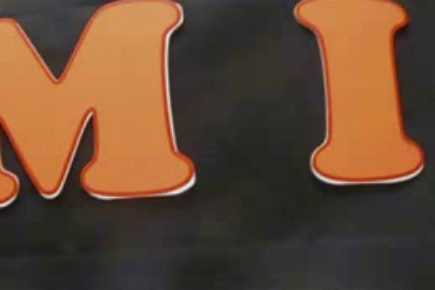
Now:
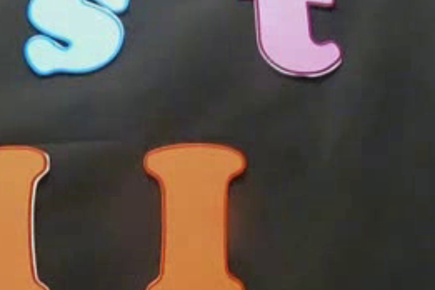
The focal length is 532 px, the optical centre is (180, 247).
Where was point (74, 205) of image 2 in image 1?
[213, 64]
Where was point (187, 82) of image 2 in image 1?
out of view
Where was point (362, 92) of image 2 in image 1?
out of view
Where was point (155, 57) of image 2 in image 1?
out of view
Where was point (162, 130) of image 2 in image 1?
out of view
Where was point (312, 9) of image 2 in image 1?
out of view
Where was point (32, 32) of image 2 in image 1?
out of view
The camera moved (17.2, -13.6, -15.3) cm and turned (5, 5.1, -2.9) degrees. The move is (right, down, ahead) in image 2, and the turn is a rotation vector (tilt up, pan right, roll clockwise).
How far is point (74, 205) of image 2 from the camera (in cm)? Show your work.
Same point in image 1: (213, 64)
Lens distortion: too large to triangulate
Depth by eye ≈ 84.9 cm
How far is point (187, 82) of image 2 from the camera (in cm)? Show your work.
Same point in image 1: out of view, so can't triangulate
Depth by eye ≈ 86.8 cm
